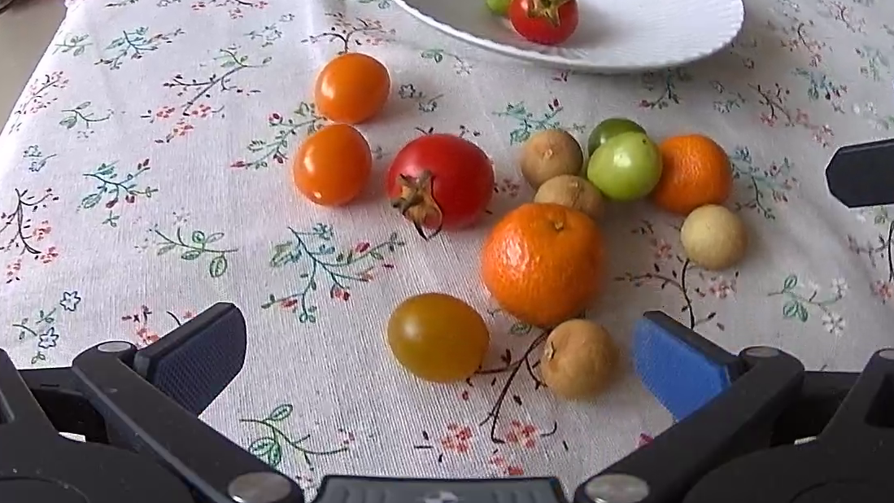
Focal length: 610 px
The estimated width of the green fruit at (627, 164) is 2.7 cm.
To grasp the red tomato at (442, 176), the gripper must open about 3.9 cm.
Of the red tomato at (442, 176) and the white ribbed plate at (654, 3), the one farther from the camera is the white ribbed plate.
